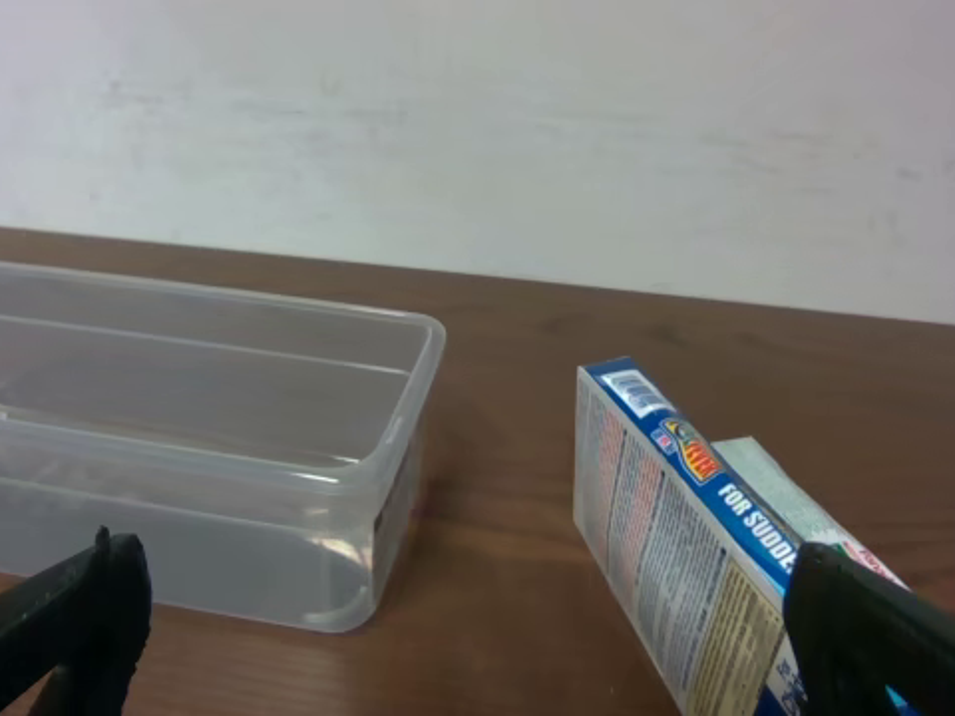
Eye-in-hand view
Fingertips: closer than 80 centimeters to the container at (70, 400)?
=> Yes
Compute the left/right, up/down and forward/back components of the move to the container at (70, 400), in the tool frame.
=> Left by 23.9 centimeters, down by 11.4 centimeters, forward by 26.6 centimeters
